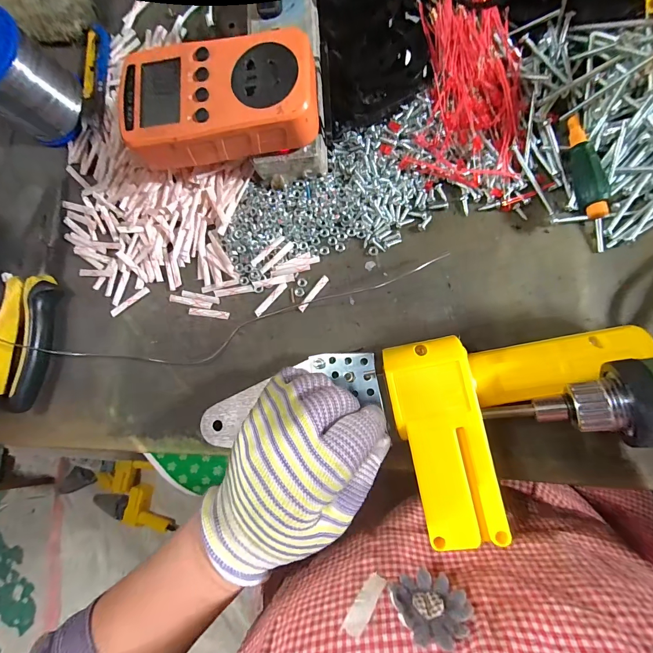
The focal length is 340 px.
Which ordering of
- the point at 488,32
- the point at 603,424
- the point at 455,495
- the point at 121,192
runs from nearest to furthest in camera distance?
the point at 603,424, the point at 455,495, the point at 488,32, the point at 121,192

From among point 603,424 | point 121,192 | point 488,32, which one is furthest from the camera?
point 121,192

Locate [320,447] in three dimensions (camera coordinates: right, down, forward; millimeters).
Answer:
(-3, 59, 164)

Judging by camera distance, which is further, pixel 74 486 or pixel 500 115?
pixel 74 486

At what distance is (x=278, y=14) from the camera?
0.245 m

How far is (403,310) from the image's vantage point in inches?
9.85

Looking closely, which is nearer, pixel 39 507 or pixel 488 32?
pixel 488 32

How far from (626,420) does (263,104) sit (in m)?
0.257

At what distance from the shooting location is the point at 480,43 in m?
0.223

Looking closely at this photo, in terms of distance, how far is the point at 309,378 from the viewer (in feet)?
0.655

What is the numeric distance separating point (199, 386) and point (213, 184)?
0.158 m

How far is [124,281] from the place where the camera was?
0.275 meters

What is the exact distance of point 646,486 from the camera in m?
0.221

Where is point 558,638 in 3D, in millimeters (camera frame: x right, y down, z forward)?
(98, 131, 142)

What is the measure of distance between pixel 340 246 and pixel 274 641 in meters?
0.239

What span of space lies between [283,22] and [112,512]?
127.2cm

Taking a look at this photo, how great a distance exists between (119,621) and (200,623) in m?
0.048

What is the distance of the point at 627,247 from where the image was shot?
0.232 metres

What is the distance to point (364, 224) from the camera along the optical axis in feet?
0.838

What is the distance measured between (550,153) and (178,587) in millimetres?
369

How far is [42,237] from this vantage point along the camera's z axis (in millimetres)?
276

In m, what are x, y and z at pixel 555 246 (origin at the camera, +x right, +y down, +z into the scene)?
(0.164, -0.057, 0.242)

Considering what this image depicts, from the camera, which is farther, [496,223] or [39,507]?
[39,507]
